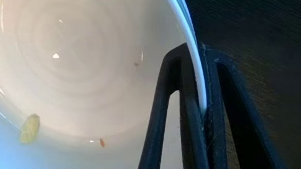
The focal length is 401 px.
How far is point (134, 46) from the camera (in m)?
0.161
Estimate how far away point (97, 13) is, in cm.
15.8
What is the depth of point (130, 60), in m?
0.163
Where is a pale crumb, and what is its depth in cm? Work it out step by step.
Position in the image: (29, 127)
Edges: (25, 144), (35, 113)
Span in pixels = sqrt((35 - 25)**2 + (144 - 113)**2) = 33 px
Actual span ~ 1.4 cm
Distance = focal length * actual span / span in pixels = 401 * 1.4 / 33 = 17.0 cm
